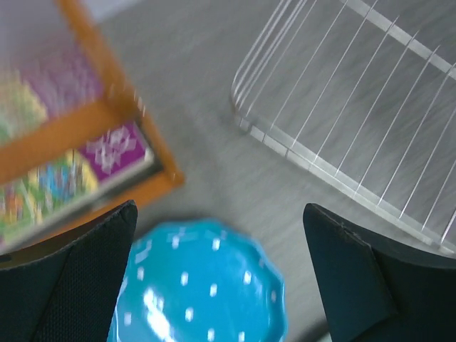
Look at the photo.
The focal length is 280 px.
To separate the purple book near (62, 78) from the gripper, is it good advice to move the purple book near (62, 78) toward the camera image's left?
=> yes
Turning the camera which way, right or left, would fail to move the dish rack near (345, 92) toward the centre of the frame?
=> left
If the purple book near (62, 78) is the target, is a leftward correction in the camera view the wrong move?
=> no
